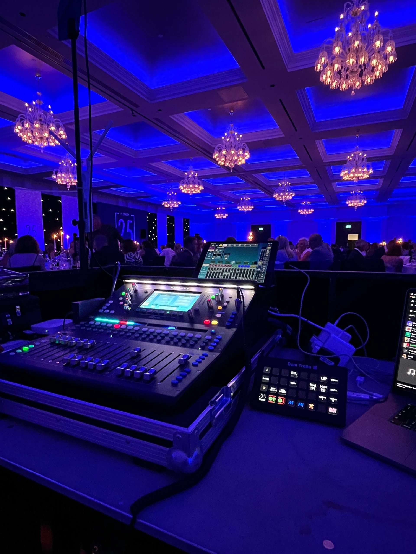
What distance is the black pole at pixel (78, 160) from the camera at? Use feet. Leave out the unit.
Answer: 6.4
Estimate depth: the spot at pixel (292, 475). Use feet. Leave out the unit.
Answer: 4.4
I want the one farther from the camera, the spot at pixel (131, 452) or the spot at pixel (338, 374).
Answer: spot at pixel (338, 374)
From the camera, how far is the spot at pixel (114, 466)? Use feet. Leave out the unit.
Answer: 4.5
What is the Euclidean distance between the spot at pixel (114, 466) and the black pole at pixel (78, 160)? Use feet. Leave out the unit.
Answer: 4.8
